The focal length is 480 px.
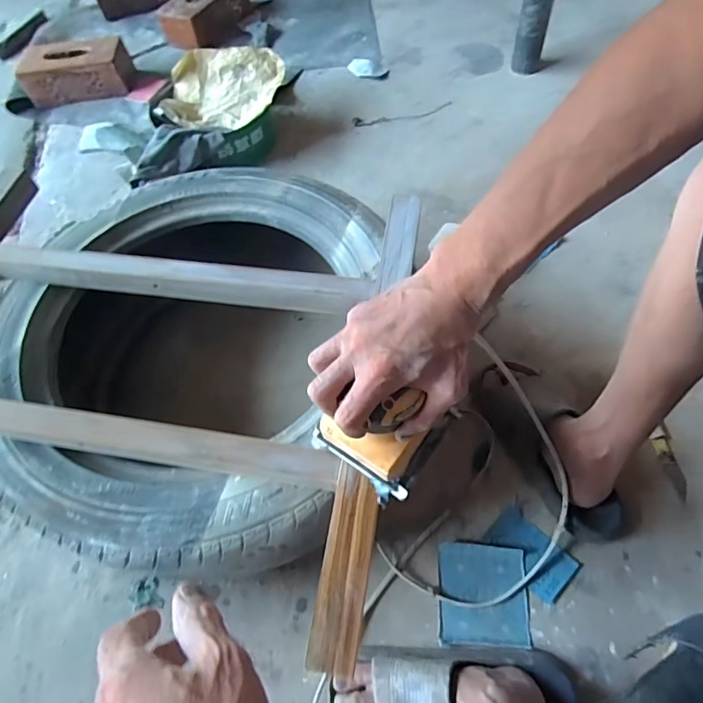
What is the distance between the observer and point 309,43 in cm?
130.8

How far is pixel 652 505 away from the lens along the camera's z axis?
653 mm

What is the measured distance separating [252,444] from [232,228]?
1.320 feet

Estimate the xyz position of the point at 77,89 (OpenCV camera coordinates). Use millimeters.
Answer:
(-692, -661, 1207)

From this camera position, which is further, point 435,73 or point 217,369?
point 435,73

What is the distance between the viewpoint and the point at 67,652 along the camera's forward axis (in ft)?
2.00

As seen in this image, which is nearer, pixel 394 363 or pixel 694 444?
pixel 394 363

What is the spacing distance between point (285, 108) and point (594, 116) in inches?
40.45

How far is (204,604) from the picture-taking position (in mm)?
252

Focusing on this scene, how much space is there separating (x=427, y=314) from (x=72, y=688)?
637 millimetres

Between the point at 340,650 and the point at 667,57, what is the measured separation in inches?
17.93

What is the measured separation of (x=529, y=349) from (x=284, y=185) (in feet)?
1.53

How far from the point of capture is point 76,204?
3.402 ft

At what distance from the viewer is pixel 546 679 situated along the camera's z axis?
1.778 feet

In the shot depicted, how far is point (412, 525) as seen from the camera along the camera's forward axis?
66.9cm

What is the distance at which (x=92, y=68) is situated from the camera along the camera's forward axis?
1.17 meters

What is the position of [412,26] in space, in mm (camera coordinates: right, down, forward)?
(165, -873, 1290)

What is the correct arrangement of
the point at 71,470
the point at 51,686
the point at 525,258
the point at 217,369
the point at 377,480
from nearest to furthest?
the point at 525,258 → the point at 377,480 → the point at 71,470 → the point at 51,686 → the point at 217,369

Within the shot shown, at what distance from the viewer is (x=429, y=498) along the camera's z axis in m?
0.68

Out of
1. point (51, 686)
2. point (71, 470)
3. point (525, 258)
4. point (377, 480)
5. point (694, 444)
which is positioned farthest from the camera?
point (694, 444)

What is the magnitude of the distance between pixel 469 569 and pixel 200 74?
3.664 feet

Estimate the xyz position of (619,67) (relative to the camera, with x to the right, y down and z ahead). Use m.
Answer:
(0.151, -0.160, 0.271)
